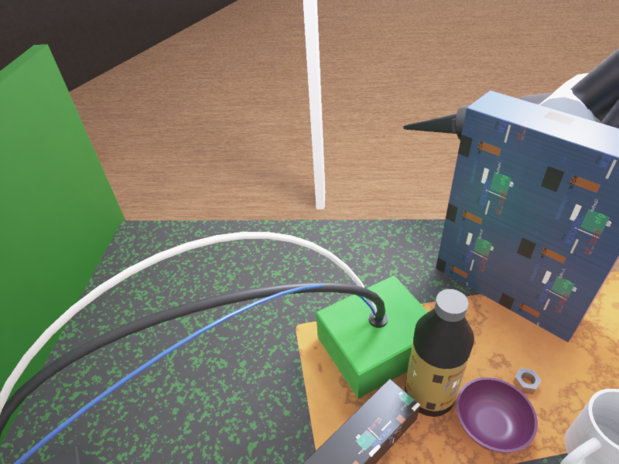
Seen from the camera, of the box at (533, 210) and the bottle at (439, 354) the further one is the box.
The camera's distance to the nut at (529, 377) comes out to 0.567 meters.
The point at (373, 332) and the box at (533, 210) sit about 0.238 meters from each other.
